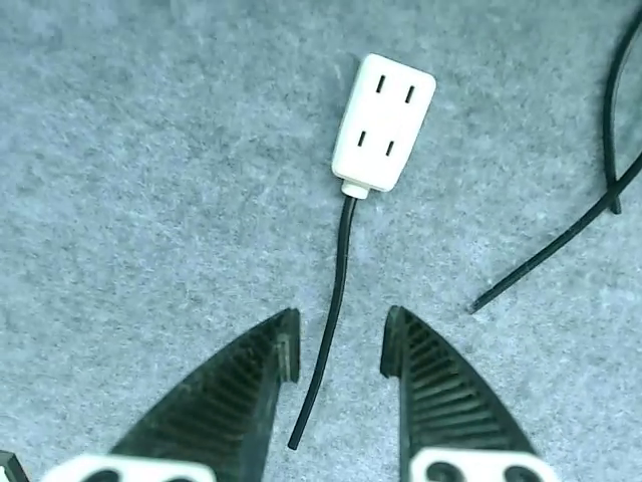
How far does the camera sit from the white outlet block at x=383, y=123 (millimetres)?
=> I'd estimate 179 mm.
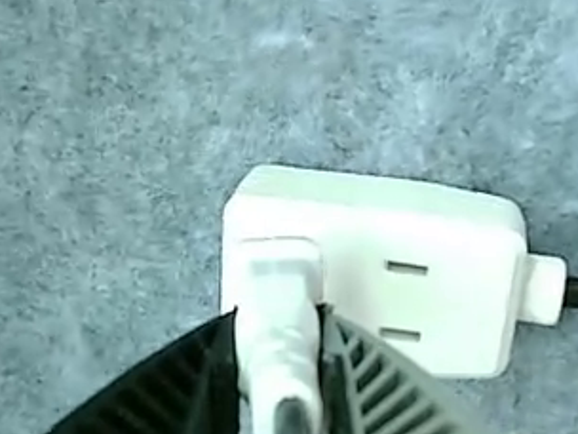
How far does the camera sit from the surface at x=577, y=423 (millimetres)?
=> I'd estimate 157 mm.
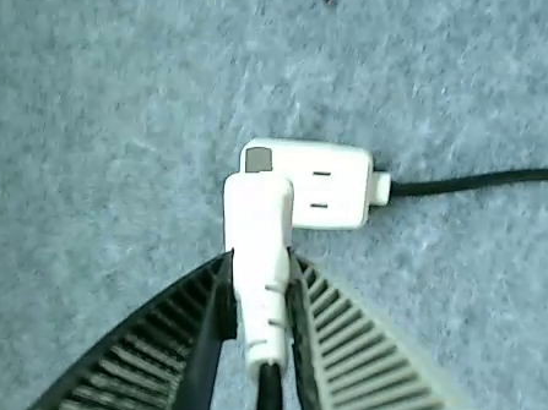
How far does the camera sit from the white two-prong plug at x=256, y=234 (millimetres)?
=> I'd estimate 124 mm.
